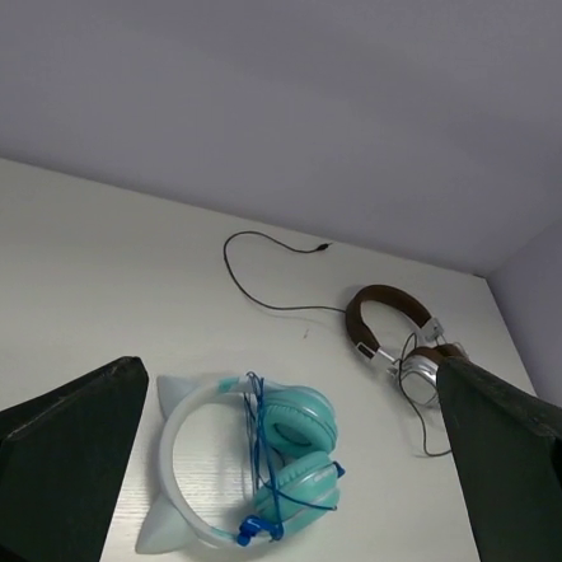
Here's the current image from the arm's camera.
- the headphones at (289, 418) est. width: 0.164 meters
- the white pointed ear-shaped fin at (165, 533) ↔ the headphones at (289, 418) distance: 0.151 meters
